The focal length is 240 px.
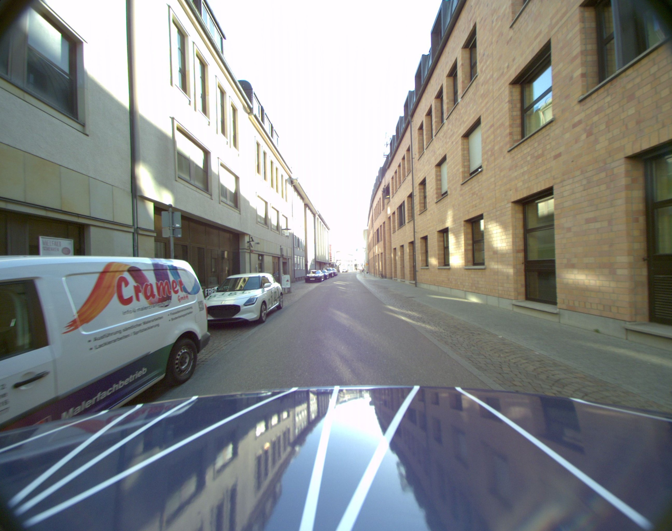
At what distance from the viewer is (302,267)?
31551 millimetres

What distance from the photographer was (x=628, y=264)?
447cm

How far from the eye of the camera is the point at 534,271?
717 cm

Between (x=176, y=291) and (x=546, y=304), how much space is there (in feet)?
29.7

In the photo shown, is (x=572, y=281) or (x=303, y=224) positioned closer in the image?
(x=572, y=281)

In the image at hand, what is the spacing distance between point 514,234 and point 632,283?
3.29 metres

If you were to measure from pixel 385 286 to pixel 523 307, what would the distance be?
13132mm

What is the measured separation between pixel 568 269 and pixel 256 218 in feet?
52.9

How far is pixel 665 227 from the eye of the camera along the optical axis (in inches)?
173

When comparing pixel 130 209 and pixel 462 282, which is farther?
pixel 462 282

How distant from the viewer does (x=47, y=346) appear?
73.2 inches

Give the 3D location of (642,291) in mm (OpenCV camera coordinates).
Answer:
(5749, 435, 4451)

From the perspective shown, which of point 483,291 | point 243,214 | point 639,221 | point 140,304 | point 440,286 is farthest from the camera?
point 243,214

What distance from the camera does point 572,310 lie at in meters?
5.57

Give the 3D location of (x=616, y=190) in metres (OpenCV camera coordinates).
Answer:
(5.44, -1.51, 4.60)

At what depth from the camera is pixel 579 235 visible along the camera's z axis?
17.6 ft

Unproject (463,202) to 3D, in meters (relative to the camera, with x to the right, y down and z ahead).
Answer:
(5.58, -2.91, 10.48)

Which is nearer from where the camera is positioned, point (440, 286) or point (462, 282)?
point (462, 282)

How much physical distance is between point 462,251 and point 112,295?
1155 centimetres

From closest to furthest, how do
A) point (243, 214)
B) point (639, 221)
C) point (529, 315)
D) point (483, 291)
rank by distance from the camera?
1. point (639, 221)
2. point (529, 315)
3. point (483, 291)
4. point (243, 214)

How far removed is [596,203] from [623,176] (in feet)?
2.04

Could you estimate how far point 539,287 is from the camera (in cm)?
734

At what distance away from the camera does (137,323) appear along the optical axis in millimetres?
2717
